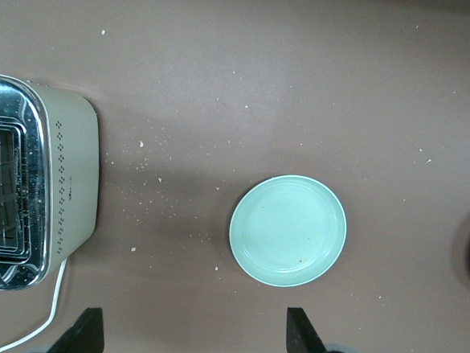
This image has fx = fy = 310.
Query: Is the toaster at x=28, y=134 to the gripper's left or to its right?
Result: left
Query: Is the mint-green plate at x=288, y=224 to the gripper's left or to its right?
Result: right
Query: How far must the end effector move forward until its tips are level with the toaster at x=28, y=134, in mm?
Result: 173 mm
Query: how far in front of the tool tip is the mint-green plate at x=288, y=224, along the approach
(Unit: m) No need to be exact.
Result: 0.37 m
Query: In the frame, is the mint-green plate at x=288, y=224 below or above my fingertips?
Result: above
